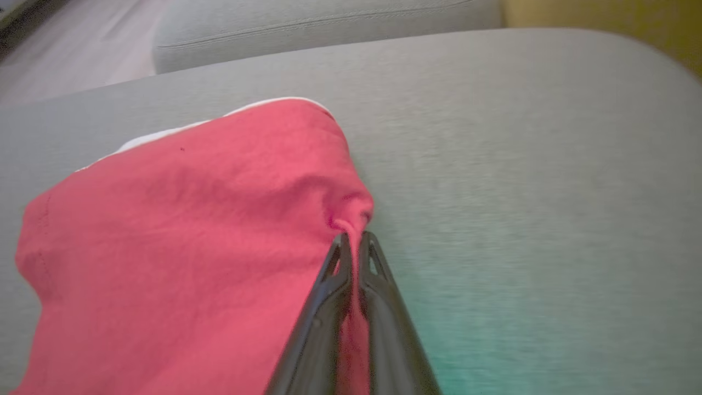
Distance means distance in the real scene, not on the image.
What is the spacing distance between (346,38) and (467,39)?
181mm

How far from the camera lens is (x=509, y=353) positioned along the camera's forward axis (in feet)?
0.400

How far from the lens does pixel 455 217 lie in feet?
0.516

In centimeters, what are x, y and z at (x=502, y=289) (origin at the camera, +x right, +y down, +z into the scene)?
(7.6, 3.6, 13.6)

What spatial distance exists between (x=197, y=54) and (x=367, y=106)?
13.51 inches

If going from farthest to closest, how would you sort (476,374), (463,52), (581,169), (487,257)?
(463,52)
(581,169)
(487,257)
(476,374)

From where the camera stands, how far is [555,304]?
130mm

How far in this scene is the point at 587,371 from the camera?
0.116 m

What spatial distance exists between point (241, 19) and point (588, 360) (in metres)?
0.526

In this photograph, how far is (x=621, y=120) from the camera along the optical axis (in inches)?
7.47

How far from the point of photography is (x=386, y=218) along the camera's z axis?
16.0 centimetres

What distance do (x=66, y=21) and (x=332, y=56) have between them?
244.3 cm

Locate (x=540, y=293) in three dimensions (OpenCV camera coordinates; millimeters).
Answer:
(95, 37, 133)

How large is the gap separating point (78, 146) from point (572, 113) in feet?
1.350

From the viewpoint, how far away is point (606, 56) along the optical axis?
0.224 m

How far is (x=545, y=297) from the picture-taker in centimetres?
13.2

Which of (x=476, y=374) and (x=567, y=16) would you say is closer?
(x=476, y=374)

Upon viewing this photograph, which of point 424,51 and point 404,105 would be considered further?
point 424,51

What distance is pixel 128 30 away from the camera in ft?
4.290

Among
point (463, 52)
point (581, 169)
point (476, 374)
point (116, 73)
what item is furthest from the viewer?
point (116, 73)

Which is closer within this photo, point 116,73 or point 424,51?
point 424,51

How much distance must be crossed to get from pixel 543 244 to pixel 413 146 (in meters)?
0.099

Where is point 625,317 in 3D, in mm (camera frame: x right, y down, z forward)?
(133, 48, 124)
